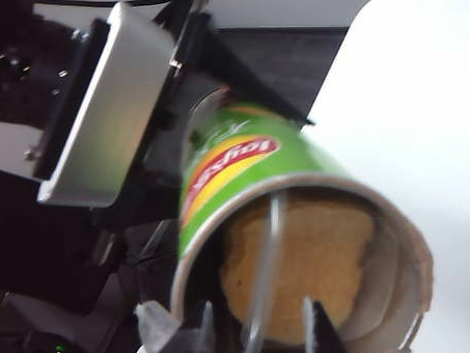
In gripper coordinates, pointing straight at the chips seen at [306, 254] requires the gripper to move down.
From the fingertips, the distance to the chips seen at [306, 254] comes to 5.6 cm.
